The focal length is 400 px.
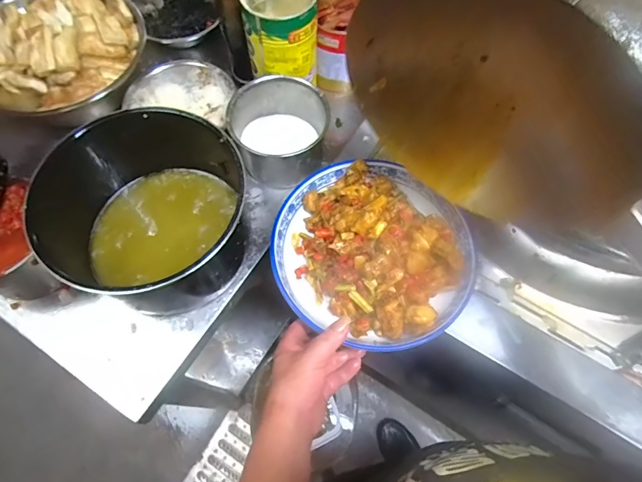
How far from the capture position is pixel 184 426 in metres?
1.163

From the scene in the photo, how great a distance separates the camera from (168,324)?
526mm

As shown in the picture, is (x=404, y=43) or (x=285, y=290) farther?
(x=285, y=290)

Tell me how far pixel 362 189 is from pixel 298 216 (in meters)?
0.096

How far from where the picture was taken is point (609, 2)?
2.054 feet

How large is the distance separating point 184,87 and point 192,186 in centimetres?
18.3

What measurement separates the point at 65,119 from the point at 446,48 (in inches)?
21.79

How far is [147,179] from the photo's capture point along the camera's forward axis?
0.577 metres

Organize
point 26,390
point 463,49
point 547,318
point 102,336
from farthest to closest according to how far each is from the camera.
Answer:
point 26,390, point 547,318, point 102,336, point 463,49

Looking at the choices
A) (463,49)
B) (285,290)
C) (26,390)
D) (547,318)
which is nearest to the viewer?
(463,49)

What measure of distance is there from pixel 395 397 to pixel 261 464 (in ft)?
3.103

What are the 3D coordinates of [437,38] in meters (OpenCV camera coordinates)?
(0.104, -0.180, 0.356)

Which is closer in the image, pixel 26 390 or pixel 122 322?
pixel 122 322

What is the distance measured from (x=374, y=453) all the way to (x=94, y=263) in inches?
39.78

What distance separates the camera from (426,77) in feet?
1.298

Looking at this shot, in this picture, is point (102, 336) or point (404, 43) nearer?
point (404, 43)

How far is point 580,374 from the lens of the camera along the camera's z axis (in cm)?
49.2

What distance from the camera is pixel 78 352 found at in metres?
0.503

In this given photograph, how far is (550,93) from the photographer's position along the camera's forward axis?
0.319 meters

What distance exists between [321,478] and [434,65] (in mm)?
1127

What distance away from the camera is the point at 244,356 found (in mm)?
1100

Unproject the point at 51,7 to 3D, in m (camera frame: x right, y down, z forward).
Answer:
(-0.393, -0.341, 0.584)

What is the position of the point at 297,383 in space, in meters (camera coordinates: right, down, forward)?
(-0.023, 0.143, 0.403)
